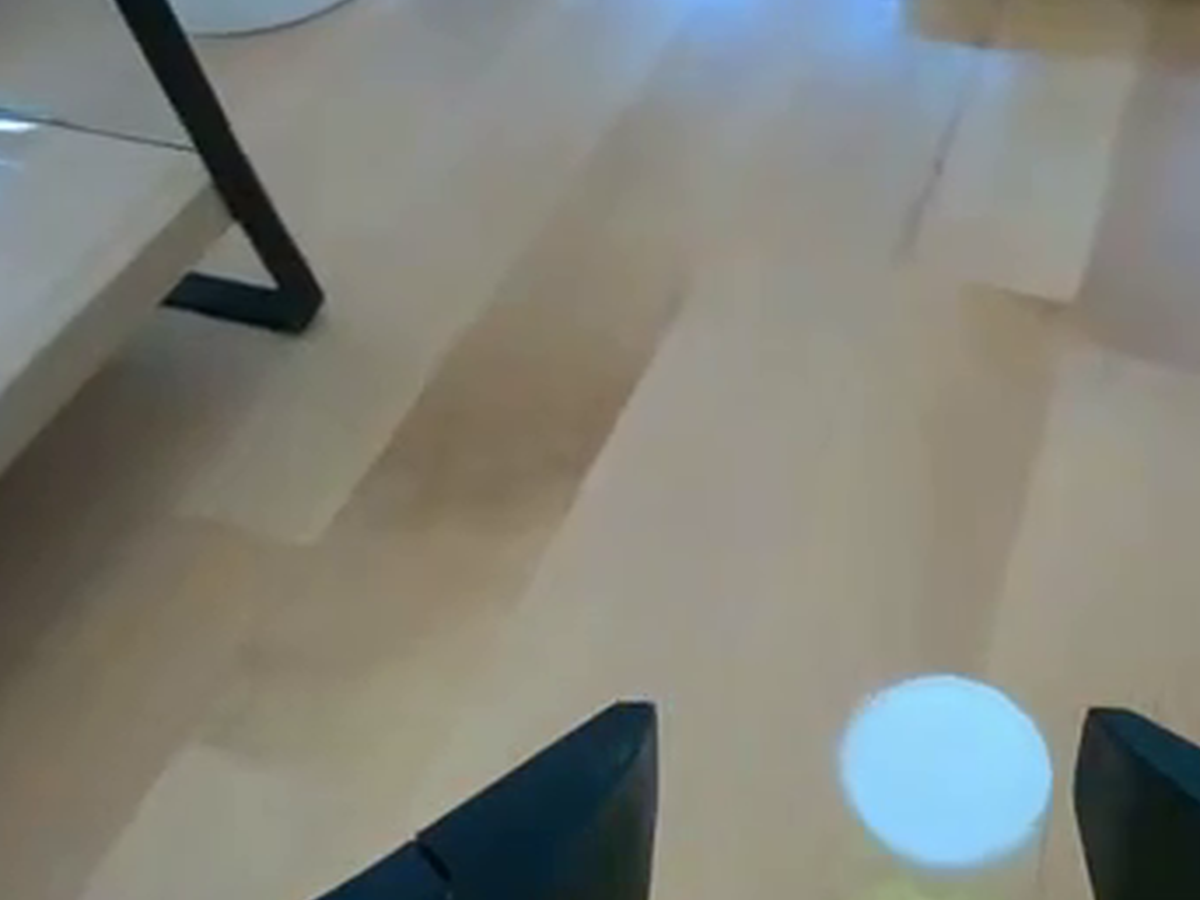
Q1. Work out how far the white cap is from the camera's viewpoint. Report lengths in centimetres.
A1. approx. 14.4 cm

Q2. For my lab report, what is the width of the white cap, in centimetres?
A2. approx. 2.6 cm

